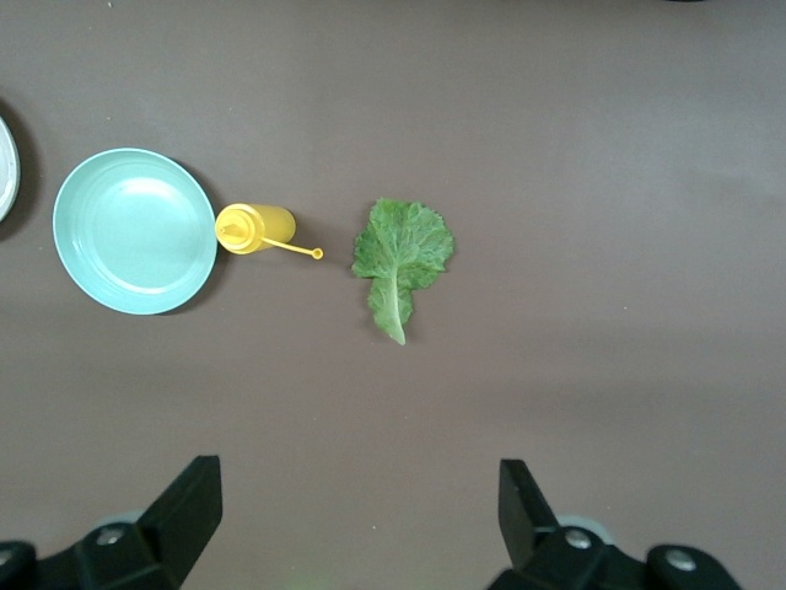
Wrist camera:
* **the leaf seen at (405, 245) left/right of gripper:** right
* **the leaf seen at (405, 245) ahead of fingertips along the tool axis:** 42 cm
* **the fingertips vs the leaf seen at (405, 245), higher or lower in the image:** lower
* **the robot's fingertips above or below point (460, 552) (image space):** above
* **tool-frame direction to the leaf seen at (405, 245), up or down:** up
